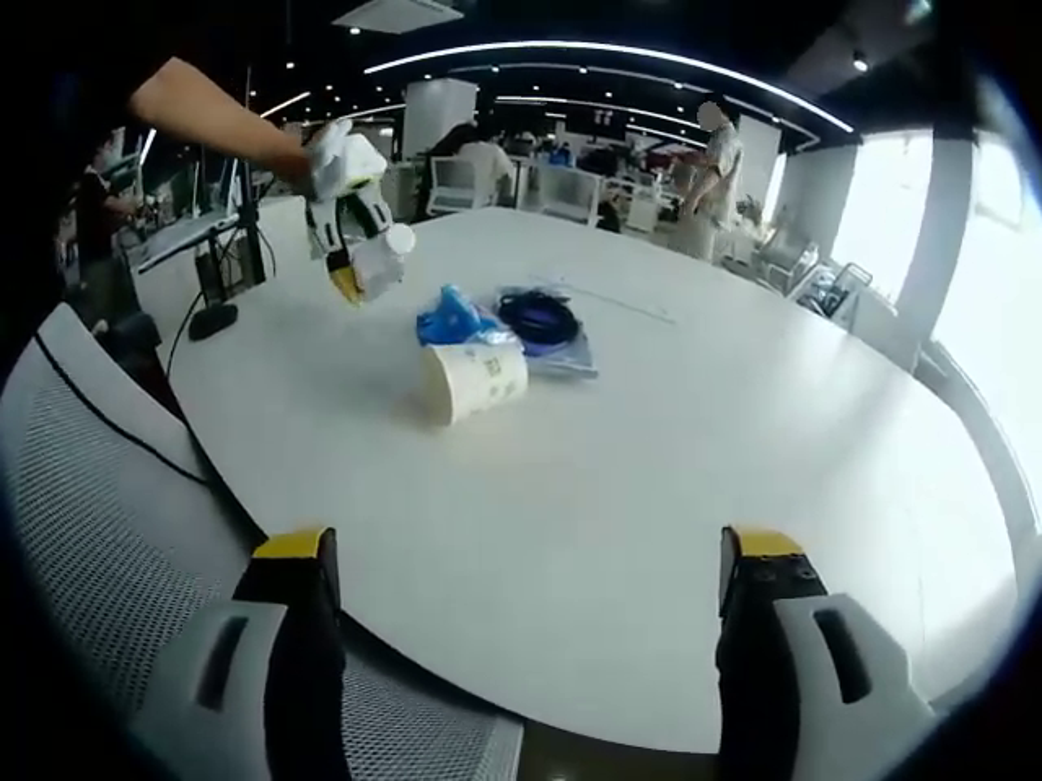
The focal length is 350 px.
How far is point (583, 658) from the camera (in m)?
0.16
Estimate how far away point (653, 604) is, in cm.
19.0
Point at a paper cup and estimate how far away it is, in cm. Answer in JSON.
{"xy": [468, 378], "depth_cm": 28.6}
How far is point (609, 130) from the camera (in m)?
2.48
